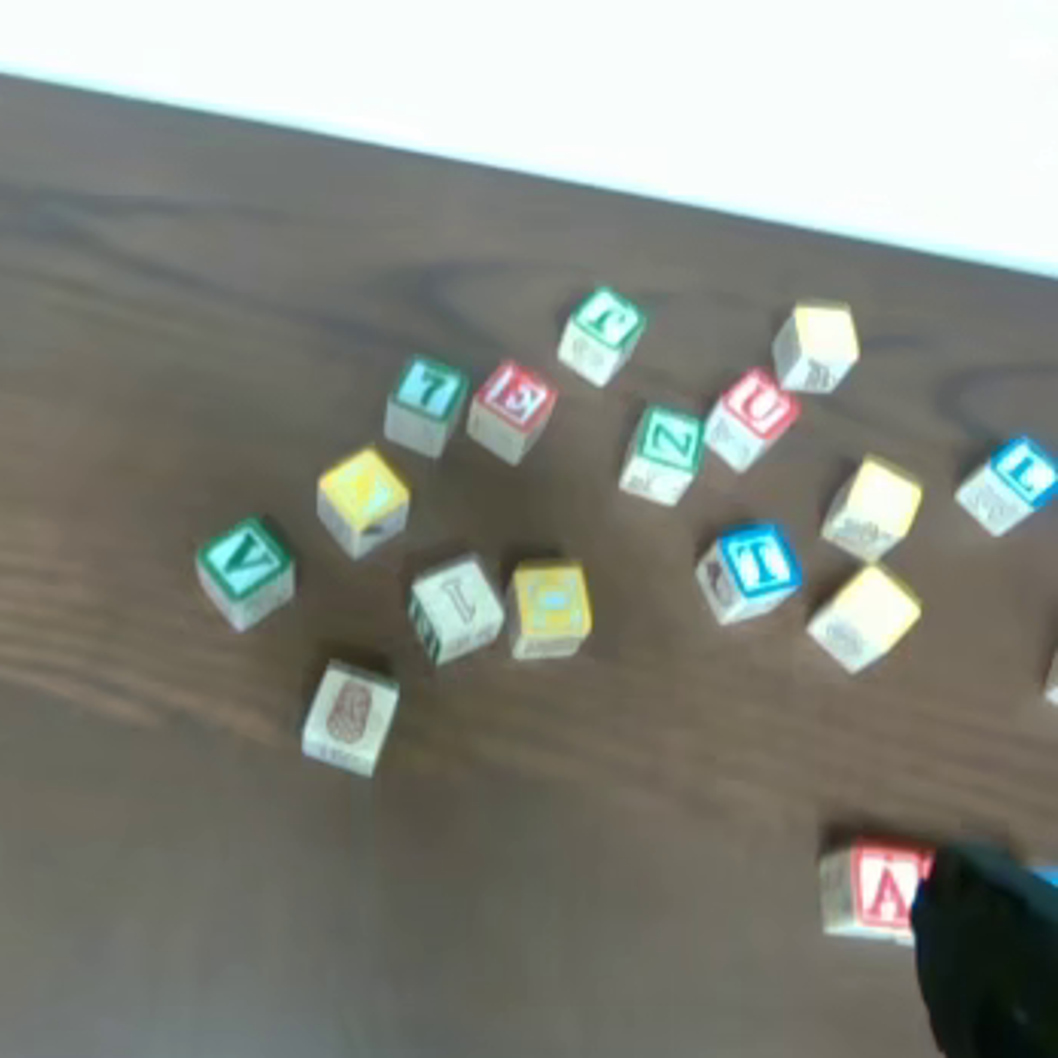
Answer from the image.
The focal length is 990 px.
the wooden block near <358, 489> - width: 0.039 m.
